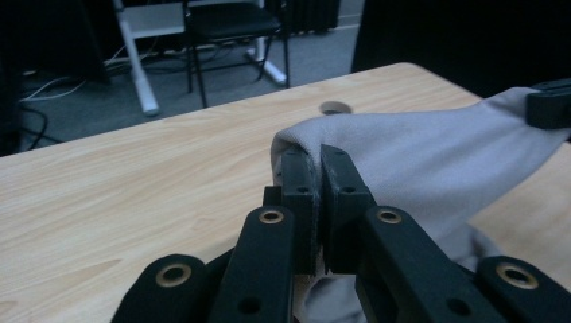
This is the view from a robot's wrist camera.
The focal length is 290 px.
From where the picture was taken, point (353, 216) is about 7.6 centimetres away.
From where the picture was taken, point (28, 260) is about 24.4 centimetres away.
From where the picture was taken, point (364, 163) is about 10.7 centimetres away.
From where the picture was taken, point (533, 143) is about 18.7 centimetres away.
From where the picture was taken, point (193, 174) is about 32.8 centimetres away.
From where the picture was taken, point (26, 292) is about 22.6 centimetres away.
